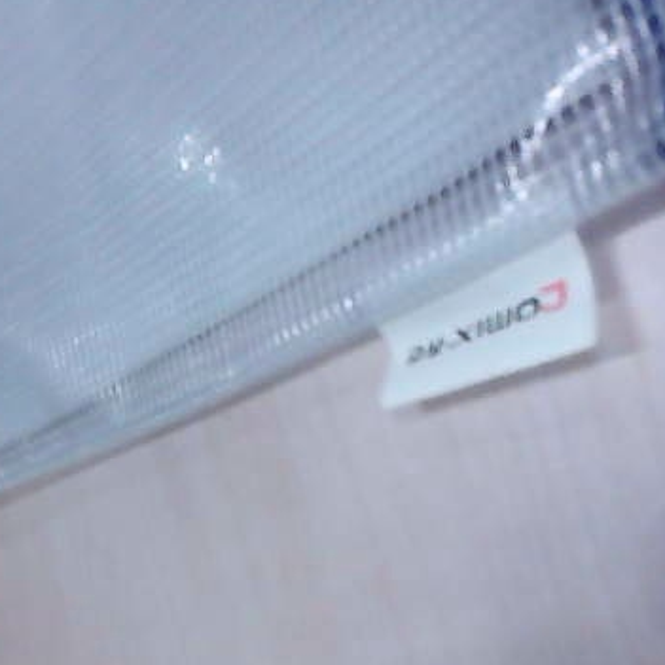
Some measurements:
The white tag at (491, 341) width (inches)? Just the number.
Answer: 0.6
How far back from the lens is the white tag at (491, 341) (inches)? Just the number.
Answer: 5.1
